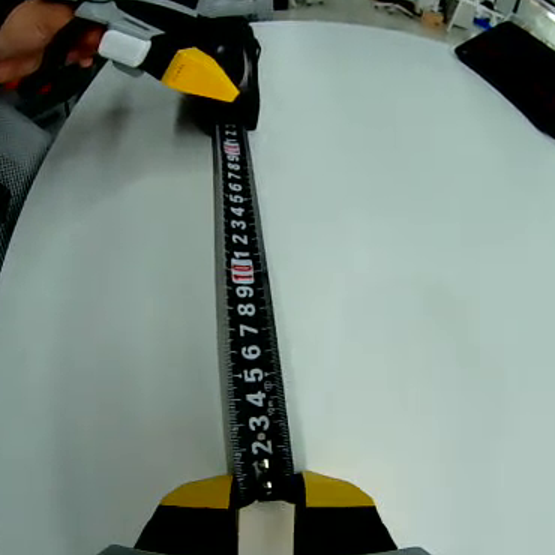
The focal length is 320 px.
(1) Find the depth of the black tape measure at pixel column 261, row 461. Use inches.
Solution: 4.2 inches, roughly.
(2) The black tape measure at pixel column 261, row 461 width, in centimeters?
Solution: Around 2.0 centimeters across.
